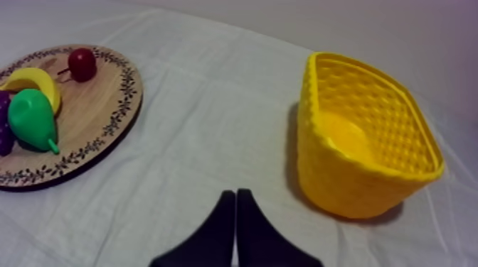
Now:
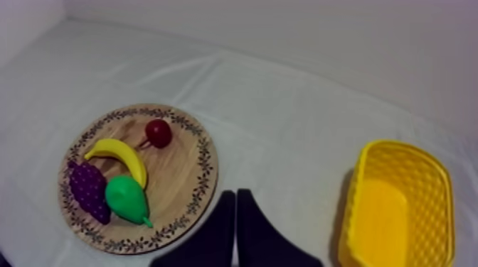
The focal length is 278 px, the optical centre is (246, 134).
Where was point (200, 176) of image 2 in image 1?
[121, 100]
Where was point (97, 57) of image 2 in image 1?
[27, 16]
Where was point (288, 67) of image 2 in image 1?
[221, 22]
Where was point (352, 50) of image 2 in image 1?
[287, 0]
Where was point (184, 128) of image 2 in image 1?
[108, 62]
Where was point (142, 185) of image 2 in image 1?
[53, 109]
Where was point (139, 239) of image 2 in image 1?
[40, 168]
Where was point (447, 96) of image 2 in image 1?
[388, 46]
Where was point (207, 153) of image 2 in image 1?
[131, 80]
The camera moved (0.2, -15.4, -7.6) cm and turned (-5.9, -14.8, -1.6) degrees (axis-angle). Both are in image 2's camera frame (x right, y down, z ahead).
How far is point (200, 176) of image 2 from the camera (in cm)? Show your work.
In image 1: (121, 100)
Lens distortion: too large to triangulate
Depth by eye ~ 44.3 cm
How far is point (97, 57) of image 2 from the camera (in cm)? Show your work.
In image 1: (27, 16)
Lens distortion: too large to triangulate
Depth by eye ~ 64.5 cm
